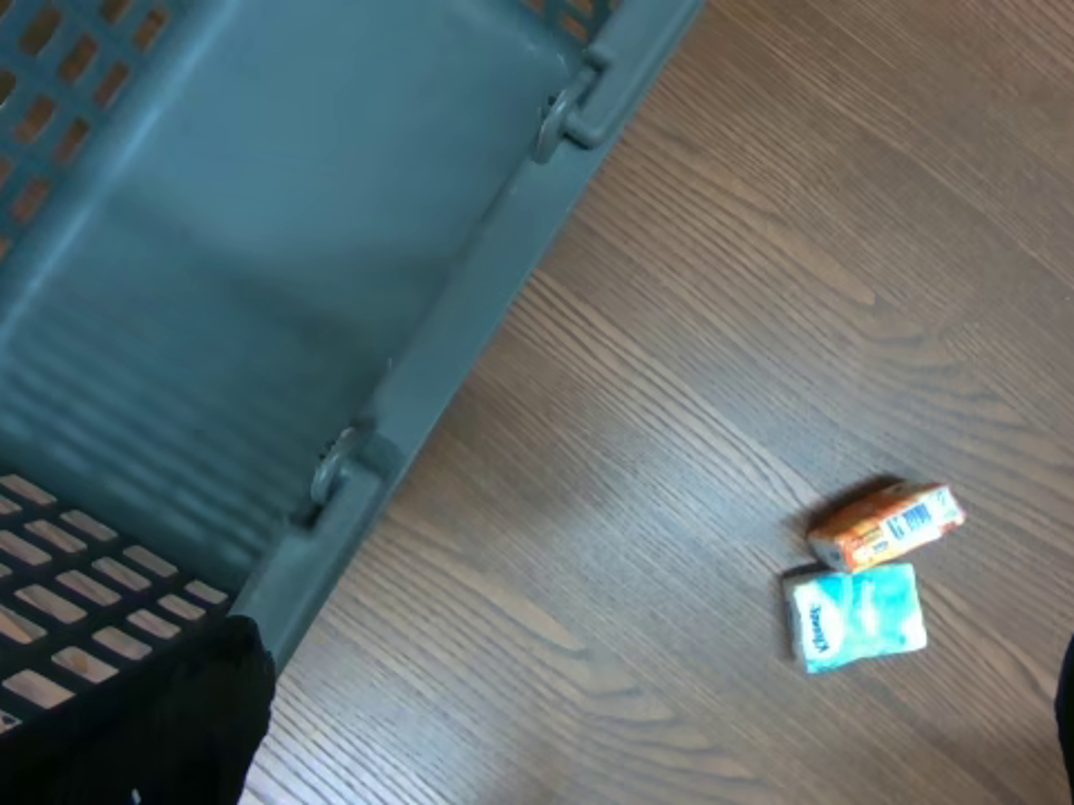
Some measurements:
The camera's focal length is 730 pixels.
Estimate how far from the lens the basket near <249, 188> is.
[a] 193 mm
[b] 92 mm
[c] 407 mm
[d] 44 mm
[c]
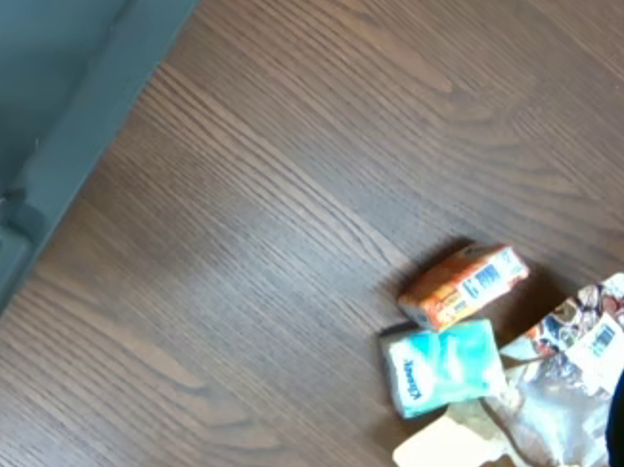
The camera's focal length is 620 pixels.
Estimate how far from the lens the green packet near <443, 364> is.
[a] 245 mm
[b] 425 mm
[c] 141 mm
[b]
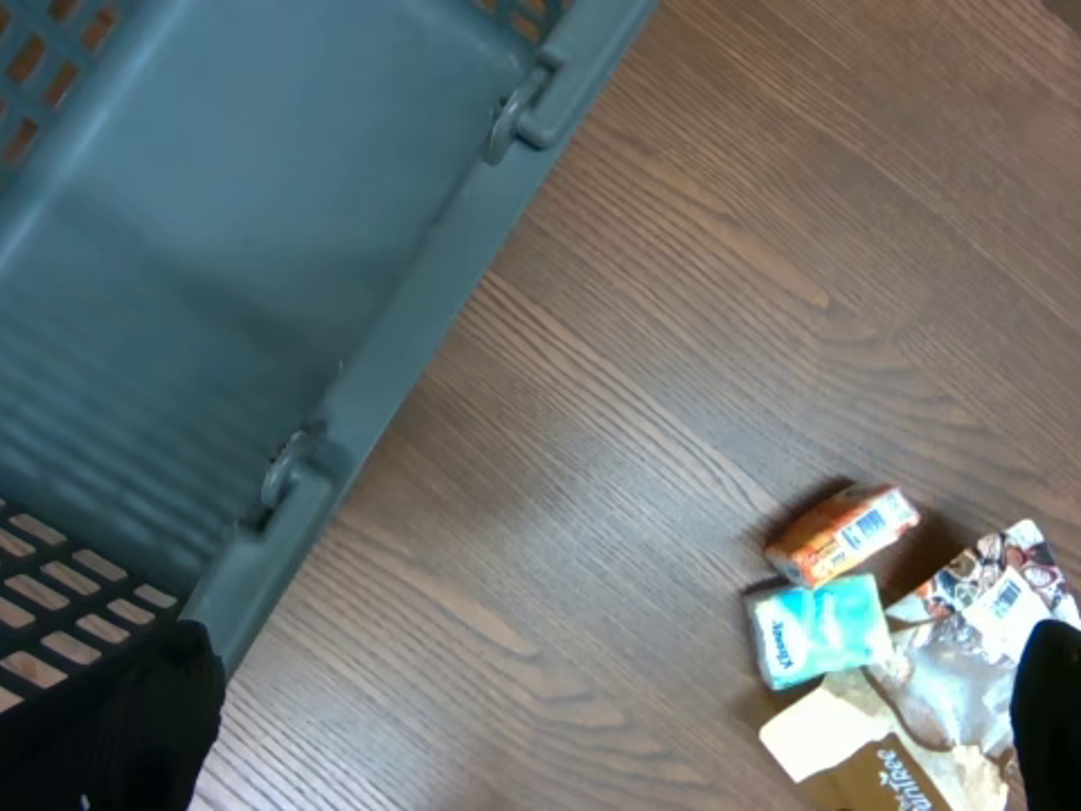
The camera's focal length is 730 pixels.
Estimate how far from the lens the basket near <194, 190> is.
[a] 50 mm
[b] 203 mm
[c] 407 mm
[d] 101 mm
[c]
